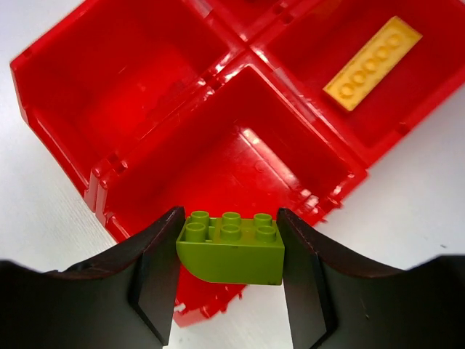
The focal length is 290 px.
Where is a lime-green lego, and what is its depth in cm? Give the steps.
Pixel: (232, 251)
Edge pixels: (176, 245), (283, 250)
Size in the image = sqrt((283 - 176)^2 + (250 - 245)^2) = 107 px
Real size: about 4.5 cm
Depth = focal length * real size / size in the image = 290 * 4.5 / 107 = 12.2 cm
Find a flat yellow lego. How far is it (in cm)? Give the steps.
Pixel: (372, 63)
Edge pixels: (336, 100), (408, 25)
Size in the image = sqrt((408 - 336)^2 + (100 - 25)^2) = 104 px
Real size: about 9.8 cm
Depth = focal length * real size / size in the image = 290 * 9.8 / 104 = 27.3 cm
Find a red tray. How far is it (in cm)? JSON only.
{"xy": [59, 117], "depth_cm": 26.7}
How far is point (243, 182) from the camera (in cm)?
26.3
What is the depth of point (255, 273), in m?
0.12
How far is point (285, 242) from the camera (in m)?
0.12
